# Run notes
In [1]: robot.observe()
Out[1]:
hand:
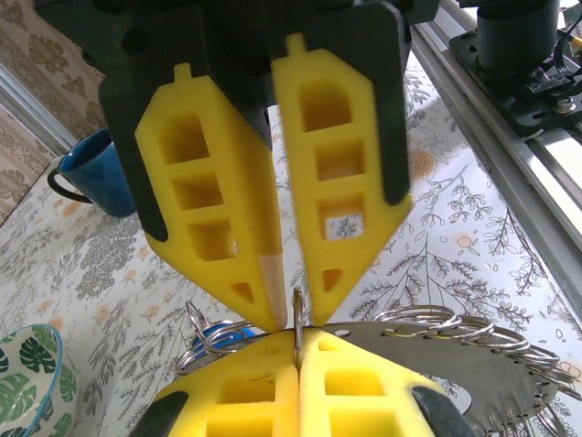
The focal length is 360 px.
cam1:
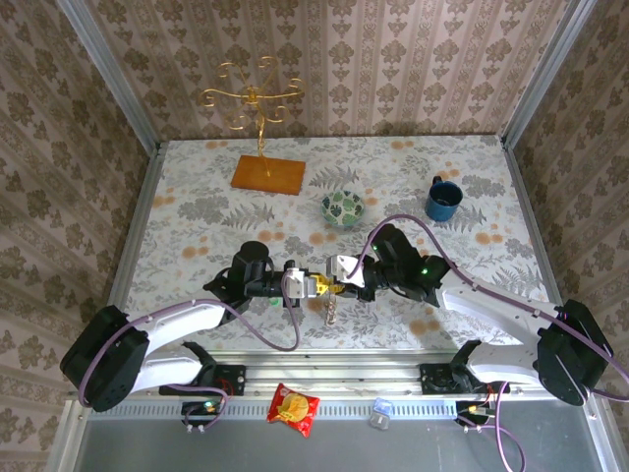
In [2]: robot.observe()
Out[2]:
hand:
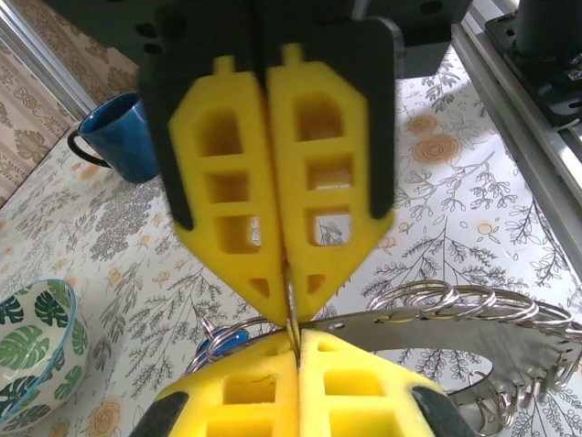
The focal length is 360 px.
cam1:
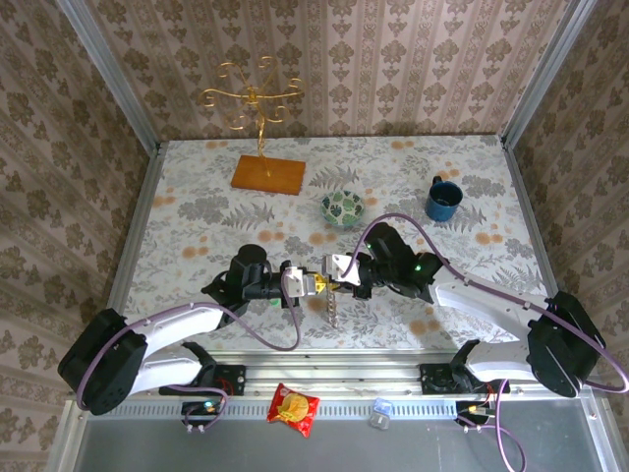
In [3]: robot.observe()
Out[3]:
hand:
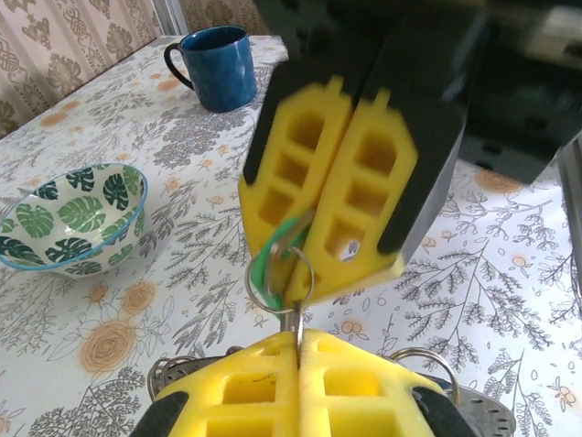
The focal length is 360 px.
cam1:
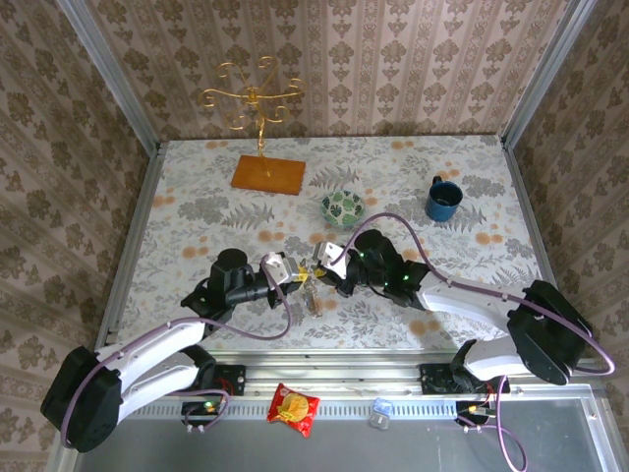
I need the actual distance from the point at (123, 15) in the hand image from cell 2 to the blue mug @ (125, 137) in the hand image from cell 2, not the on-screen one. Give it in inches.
14.6
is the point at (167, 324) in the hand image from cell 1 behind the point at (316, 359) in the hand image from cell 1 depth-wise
yes
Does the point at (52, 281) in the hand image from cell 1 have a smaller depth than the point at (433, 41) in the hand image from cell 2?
no
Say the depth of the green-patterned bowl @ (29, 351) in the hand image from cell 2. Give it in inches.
11.9
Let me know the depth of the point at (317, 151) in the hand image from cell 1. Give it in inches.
3.0
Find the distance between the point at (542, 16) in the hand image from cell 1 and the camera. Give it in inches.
11.6
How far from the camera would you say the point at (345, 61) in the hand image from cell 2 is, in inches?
2.7
